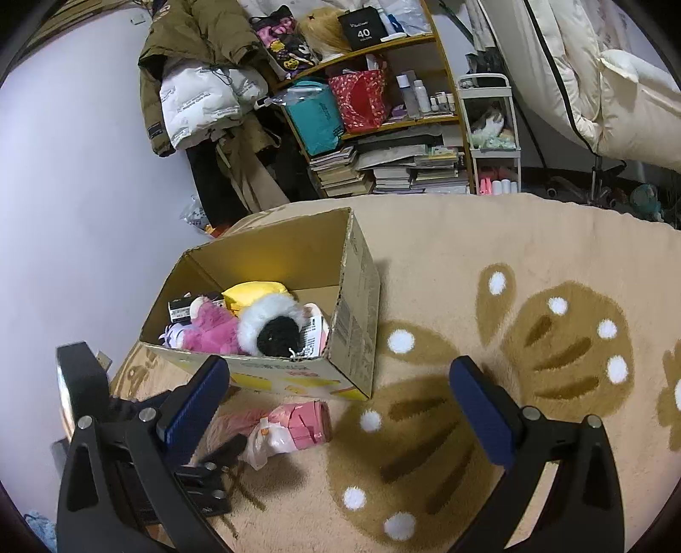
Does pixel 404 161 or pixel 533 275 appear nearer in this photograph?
pixel 533 275

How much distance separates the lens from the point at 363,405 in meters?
0.221

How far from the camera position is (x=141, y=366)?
1.268ft

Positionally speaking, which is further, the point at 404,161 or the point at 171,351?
the point at 404,161

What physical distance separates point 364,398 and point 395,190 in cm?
99.6

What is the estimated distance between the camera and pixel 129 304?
948 millimetres

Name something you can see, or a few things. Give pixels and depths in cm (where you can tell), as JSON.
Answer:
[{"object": "yellow plush", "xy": [255, 293]}, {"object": "patterned beige rug", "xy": [531, 340], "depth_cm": 19.0}, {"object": "box", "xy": [353, 323], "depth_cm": 19.3}, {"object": "white padded chair", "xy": [616, 85]}]

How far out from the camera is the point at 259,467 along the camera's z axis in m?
0.186

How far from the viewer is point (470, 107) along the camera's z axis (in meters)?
0.746

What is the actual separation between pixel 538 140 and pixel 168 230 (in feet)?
5.859

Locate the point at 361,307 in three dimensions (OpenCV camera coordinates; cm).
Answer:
(1.8, 2.1, 21.8)

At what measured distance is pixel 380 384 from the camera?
0.229m

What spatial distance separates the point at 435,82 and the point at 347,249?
1.053m

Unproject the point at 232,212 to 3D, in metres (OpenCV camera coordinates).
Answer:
(-0.494, -0.325, 1.113)

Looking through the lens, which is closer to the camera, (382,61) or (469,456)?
(469,456)

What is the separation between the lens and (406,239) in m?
0.354

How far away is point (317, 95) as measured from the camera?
79.7cm

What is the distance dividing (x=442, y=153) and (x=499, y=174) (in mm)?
266
